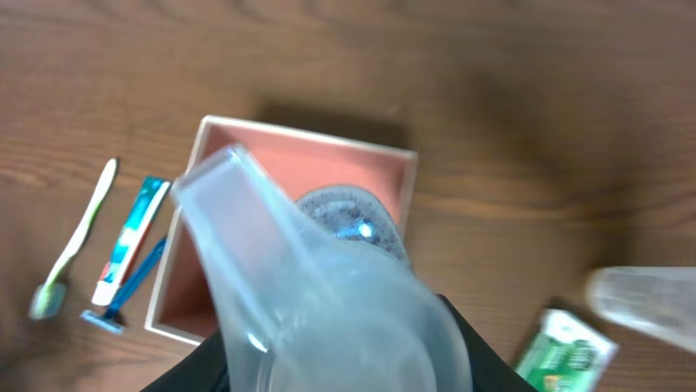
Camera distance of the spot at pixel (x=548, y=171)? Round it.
15 inches
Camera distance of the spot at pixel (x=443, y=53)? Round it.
16 inches
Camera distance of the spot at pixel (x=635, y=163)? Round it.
14 inches
